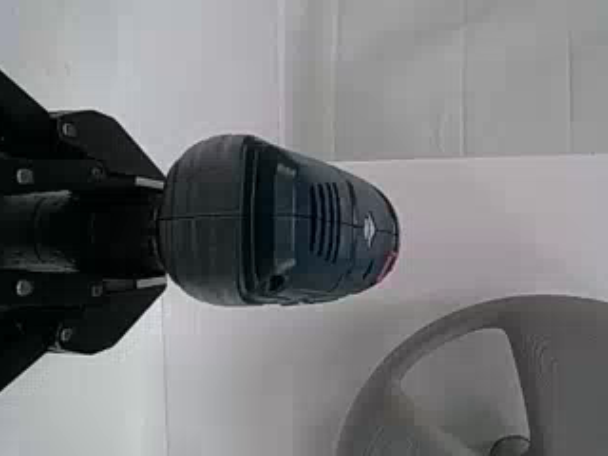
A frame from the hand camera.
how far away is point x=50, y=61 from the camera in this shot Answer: 253 mm
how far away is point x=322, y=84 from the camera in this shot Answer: 934 mm
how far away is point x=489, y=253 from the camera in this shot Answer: 326 mm
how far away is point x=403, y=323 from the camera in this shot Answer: 336 mm
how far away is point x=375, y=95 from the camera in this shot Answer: 919 mm
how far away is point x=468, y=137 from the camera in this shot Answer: 891 mm
